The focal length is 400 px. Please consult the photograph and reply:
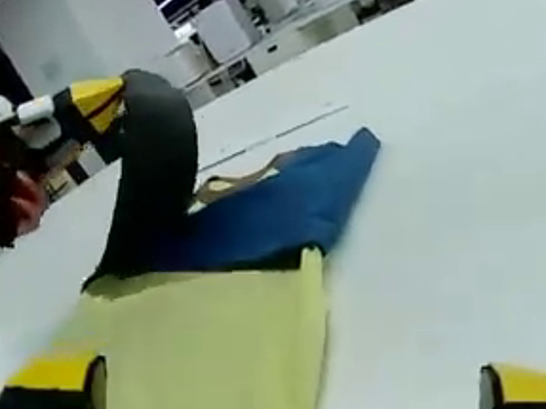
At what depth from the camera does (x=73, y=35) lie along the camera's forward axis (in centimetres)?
264.2

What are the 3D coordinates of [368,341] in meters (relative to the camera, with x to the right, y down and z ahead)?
(0.045, 0.067, 0.183)

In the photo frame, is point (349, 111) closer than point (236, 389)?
No

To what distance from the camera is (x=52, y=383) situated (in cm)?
8.6

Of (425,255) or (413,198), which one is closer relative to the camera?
(425,255)

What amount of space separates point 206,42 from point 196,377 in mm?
2600

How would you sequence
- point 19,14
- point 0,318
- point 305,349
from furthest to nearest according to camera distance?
1. point 19,14
2. point 0,318
3. point 305,349

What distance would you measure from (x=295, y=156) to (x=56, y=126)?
0.778ft

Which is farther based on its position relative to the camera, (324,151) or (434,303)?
(324,151)

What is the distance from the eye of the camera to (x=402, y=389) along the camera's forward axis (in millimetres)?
150

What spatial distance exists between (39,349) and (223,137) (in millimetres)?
474

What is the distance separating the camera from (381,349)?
175 millimetres

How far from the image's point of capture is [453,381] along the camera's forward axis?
5.46 inches

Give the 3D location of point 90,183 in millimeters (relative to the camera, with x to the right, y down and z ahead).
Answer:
(-691, -71, 1406)

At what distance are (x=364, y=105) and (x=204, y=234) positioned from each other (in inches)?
9.44

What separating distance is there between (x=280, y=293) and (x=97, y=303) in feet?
0.839

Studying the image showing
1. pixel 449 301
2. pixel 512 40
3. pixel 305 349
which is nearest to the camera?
pixel 449 301

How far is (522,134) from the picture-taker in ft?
0.775

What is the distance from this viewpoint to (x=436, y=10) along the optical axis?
2.260 feet

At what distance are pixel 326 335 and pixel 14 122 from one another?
0.973 ft

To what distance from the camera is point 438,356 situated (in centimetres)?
15.3

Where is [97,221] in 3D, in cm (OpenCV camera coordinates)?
(-36.2, 3.9, 77.7)

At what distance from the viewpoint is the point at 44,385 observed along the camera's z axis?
0.278 ft
